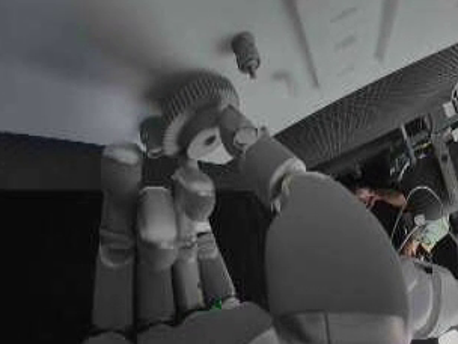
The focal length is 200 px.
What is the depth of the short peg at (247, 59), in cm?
9.8
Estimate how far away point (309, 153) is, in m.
0.454
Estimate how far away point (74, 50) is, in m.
0.069
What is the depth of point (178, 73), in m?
0.114
